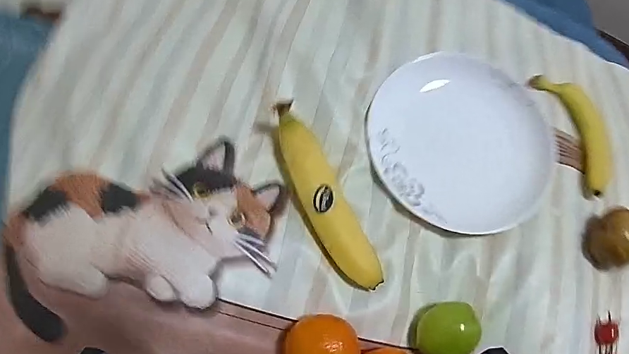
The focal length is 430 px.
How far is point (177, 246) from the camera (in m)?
0.36
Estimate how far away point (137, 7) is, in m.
0.37
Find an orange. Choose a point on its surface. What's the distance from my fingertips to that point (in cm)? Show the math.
Where the fingertips would meet: at (287, 332), depth ≈ 13.1 cm
Orange: at (322, 345), depth ≈ 33.8 cm
Forward = object depth − fingertip depth = 33.8 − 13.1 = 20.7 cm
Right of the fingertips ≈ 2.8 cm
Down from the fingertips ≈ 6.6 cm
Total distance = √(forward² + right² + down²) = √(20.7² + 2.8² + 6.6²) = 21.9 cm
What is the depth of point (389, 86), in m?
0.40
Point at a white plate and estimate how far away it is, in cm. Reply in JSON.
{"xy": [459, 141], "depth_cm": 39.5}
